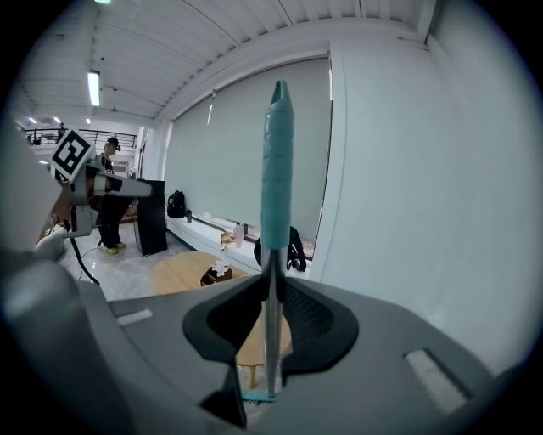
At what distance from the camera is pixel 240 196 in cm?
139.0

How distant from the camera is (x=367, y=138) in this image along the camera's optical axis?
0.626 metres

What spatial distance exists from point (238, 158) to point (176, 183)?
168.5cm

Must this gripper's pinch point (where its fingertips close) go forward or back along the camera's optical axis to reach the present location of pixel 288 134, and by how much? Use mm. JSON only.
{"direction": "back", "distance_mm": 29}

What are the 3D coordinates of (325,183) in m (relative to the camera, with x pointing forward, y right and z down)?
(1.007, 0.420, -0.263)

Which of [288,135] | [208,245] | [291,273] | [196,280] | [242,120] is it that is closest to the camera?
[288,135]

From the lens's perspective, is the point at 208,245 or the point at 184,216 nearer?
the point at 208,245

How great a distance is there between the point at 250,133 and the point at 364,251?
1.486 meters

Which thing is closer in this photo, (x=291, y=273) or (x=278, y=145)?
(x=278, y=145)

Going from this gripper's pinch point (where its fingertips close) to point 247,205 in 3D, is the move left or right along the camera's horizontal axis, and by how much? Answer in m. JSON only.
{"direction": "left", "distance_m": 0.289}

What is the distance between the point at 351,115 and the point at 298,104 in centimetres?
59.2

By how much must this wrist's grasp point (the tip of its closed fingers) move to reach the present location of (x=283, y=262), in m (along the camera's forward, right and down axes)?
(-0.007, 0.014, -0.016)

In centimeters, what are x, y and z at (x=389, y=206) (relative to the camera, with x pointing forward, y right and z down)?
(62.1, 68.8, -5.3)

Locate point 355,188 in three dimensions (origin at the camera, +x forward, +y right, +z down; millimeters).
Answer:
(708, 495, -170)

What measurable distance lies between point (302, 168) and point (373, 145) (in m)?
0.581

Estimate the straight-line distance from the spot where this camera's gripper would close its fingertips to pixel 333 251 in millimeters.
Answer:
832

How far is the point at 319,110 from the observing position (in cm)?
91.6

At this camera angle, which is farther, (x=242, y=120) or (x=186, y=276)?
(x=242, y=120)

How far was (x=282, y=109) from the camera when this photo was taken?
0.238ft

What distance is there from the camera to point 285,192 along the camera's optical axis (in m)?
0.087

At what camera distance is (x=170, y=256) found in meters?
1.487

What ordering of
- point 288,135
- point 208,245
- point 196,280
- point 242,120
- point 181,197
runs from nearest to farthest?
point 288,135 < point 196,280 < point 242,120 < point 208,245 < point 181,197

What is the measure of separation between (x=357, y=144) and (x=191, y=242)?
7.239ft

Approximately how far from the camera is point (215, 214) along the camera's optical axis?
1631mm

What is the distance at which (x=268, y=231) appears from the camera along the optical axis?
9.4 centimetres

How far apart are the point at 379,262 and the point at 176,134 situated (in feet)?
11.890

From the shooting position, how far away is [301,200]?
110.9cm
